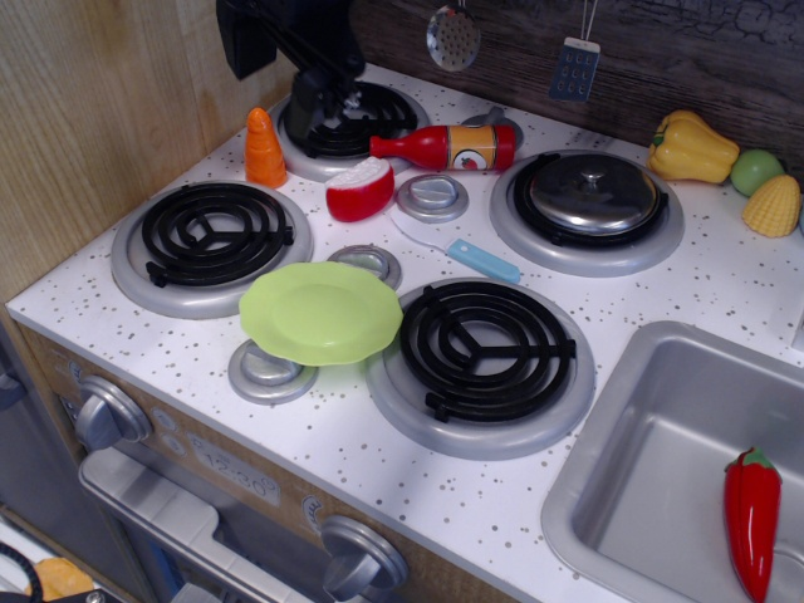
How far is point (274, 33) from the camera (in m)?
0.382
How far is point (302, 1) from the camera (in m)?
0.347
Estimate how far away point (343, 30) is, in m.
0.368
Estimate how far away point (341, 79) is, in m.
0.379
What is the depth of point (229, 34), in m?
0.398
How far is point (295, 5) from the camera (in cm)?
34.6
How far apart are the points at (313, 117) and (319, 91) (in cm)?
2.3
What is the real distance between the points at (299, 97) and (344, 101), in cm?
2.6
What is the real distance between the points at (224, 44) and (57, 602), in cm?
28.2
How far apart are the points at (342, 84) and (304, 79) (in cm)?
1.9
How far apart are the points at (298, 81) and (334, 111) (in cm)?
4.4
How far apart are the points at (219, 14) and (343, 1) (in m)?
0.067
